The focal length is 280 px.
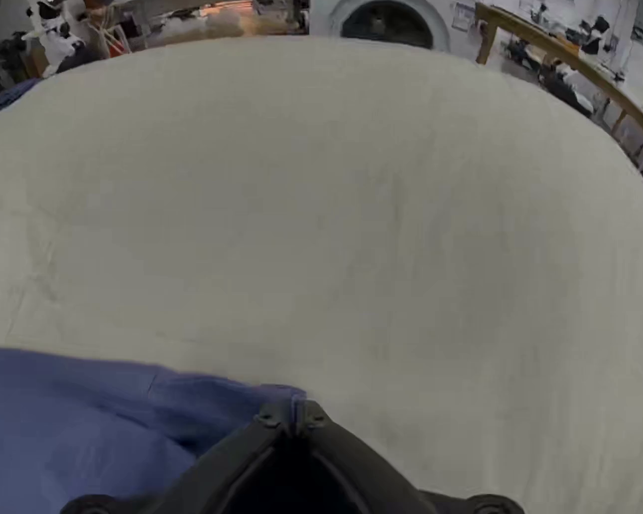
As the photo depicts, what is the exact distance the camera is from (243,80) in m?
0.302

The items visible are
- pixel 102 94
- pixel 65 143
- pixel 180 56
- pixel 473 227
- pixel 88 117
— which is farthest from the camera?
pixel 180 56

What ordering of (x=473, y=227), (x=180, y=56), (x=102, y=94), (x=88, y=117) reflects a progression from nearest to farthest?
1. (x=473, y=227)
2. (x=88, y=117)
3. (x=102, y=94)
4. (x=180, y=56)

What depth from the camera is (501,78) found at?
1.534 feet

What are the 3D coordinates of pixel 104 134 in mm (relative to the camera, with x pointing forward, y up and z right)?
(231, 142, -232)

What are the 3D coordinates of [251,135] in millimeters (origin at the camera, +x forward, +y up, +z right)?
(225, 106, -57)

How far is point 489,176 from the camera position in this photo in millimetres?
223

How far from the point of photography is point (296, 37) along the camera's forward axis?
47.6cm

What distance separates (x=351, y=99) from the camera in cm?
28.0

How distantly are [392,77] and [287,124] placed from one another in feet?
0.692

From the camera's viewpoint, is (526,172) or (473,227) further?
(526,172)

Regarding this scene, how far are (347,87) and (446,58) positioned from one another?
36.7 cm

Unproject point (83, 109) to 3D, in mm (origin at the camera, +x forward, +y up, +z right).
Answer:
(278, 228, -338)

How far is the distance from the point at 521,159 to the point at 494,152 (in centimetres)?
4.1

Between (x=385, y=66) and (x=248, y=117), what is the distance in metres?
0.267

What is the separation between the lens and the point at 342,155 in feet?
0.704

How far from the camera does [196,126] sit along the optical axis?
23.3 centimetres

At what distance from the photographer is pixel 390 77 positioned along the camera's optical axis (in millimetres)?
340

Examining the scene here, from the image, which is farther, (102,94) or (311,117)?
(102,94)

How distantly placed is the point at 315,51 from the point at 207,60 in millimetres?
176

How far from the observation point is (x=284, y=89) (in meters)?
0.287

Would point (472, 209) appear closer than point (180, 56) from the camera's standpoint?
Yes

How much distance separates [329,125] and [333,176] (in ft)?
0.246
